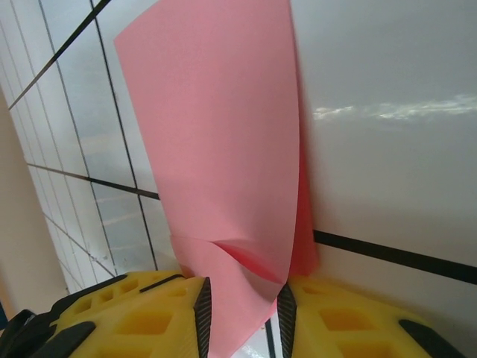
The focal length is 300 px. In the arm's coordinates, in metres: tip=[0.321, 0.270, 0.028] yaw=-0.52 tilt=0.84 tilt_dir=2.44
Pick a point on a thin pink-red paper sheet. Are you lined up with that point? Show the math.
Thin pink-red paper sheet: pixel (209, 66)
Where the gripper would land if lowered straight down: (275, 271)
Offset right in the picture ≈ -0.030 m
Offset up in the picture ≈ 0.068 m
Picture right, in the arm's axes = (cos(yaw), sin(yaw)) = (cos(-0.52), sin(-0.52)) = (0.868, -0.497)
Picture up, in the arm's axes = (-sin(yaw), cos(yaw)) = (0.497, 0.868)
Move = offset right × picture right + offset up × picture up = -0.030 × (0.868, -0.497) + 0.068 × (0.497, 0.868) = (0.008, 0.074) m
Goal = tip + move = (0.321, 0.270) + (0.008, 0.074) = (0.329, 0.344) m
Distance to move = √(0.008² + 0.074²) = 0.074 m
Lined up (within 0.02 m)? 0.074 ≥ 0.02, so no
